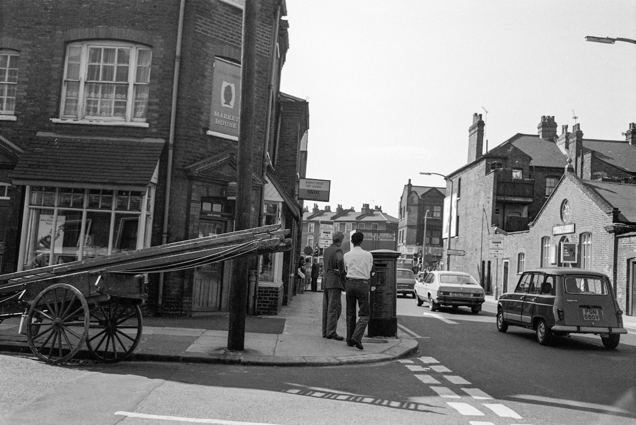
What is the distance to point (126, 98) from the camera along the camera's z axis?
1373cm

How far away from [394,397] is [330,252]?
14.9 feet

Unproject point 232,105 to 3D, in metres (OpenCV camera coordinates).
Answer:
(-2.08, -2.61, 14.38)

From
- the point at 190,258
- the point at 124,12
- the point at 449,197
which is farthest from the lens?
the point at 449,197

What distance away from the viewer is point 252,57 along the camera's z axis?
9.27 m

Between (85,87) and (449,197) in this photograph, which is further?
(449,197)

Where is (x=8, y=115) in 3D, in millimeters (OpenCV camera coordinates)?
(-7213, -2246, 13758)

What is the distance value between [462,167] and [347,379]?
1992 inches

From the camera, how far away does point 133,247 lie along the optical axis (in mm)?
13047

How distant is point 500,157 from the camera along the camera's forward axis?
166 feet

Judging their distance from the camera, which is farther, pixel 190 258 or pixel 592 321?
pixel 592 321

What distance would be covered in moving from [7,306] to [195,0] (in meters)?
8.29

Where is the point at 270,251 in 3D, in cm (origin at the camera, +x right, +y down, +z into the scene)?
(-65, 53, 814)

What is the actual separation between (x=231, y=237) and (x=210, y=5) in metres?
8.12

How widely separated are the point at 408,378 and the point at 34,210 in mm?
9239

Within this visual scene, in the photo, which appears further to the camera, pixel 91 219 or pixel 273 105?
pixel 273 105

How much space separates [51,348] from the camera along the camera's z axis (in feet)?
24.2

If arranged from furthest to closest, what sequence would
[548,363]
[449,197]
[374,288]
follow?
1. [449,197]
2. [374,288]
3. [548,363]

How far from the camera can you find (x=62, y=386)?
20.6 feet

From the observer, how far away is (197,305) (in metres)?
14.0

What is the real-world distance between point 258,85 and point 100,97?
3.75 m

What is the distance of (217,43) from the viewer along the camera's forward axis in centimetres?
1404

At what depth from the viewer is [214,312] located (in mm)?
14117
